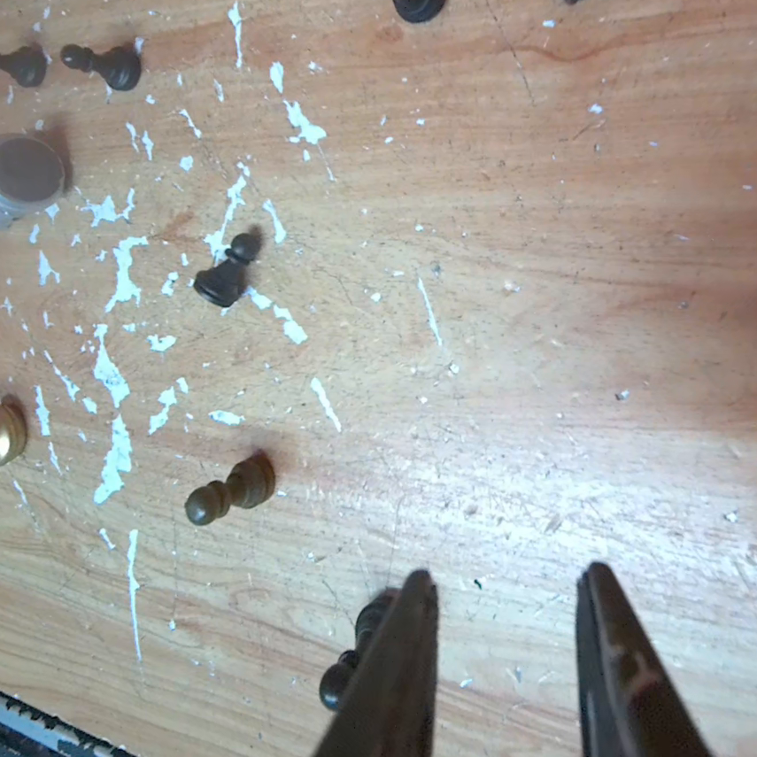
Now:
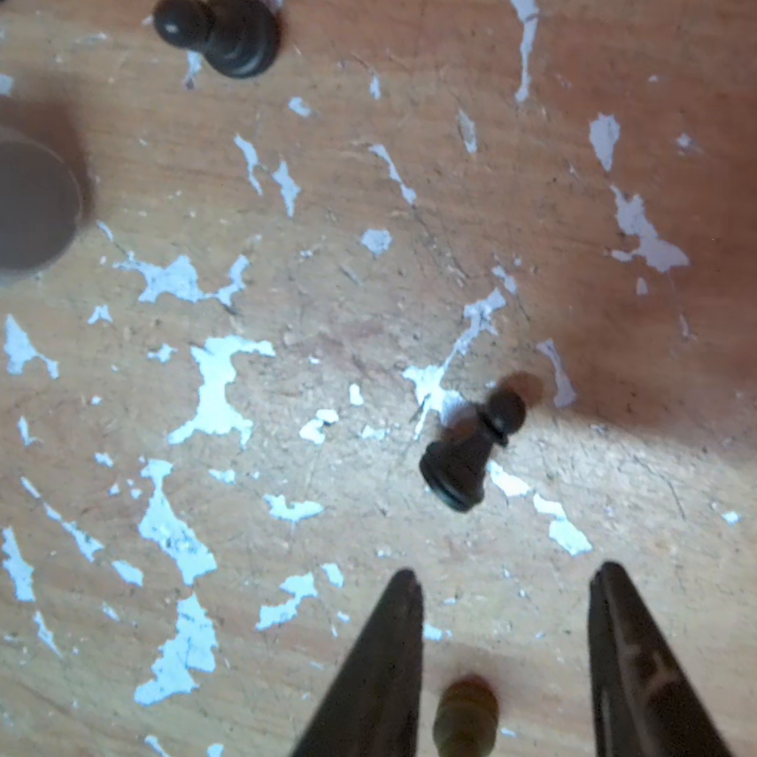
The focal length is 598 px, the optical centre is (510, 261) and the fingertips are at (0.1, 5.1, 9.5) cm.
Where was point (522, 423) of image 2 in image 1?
[259, 256]
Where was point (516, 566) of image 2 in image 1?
[271, 359]
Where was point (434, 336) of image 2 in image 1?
[216, 212]
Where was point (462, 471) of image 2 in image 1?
[217, 281]
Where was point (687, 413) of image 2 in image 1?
[341, 230]
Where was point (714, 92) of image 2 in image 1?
[322, 34]
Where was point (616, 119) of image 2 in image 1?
[281, 63]
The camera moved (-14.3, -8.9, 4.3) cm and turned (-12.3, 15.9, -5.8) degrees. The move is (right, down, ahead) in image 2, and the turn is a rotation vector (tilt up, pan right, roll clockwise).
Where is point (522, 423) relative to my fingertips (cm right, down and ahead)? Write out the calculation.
Match in image 1: (259, 256)
Lens distortion: small
With the camera's turn undone = (259, 256) rotated by (12.3, -15.9, 5.8) degrees = (27, 70)
Disparity in x = 27 - 522 = -495 px
Pixels from centre = 27 - 510 = -483 px
Depth = (focal length * move right - pixels from centre * move ahead) / disparity = (598 * (-14.3) - (-483) * 4.3) / (-495) = (-8551.4 - (-2076.9)) / (-495) = -6474.5 / (-495) = 13.1 cm
Right of the camera: about 0.3 cm
Down from the camera: about 3.3 cm
Offset = (right, down, depth) - fingertips = (0.3, 3.3, 13.1) - (0.1, 5.1, 9.5) = (0.2, -1.8, 3.6) cm
Would closing now pinch that exact spot? no
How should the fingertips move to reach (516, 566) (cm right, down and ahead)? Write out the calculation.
Match in image 1: (271, 359)
Lens distortion: small
With the camera's turn undone = (271, 359) rotated by (12.3, -15.9, 5.8) degrees = (47, 197)
Disparity in x = 47 - 516 = -469 px
Pixels from centre = 47 - 510 = -463 px
Depth = (focal length * move right - pixels from centre * move ahead) / disparity = (598 * (-14.3) - (-463) * 4.3) / (-469) = (-8551.4 - (-1990.9)) / (-469) = -6560.5 / (-469) = 14.0 cm
Right of the camera: about 0.1 cm
Down from the camera: about 6.7 cm
Offset = (right, down, depth) - fingertips = (0.1, 6.7, 14.0) - (0.1, 5.1, 9.5) = (0.0, 1.6, 4.5) cm
Would closing now pinch that exact spot? no
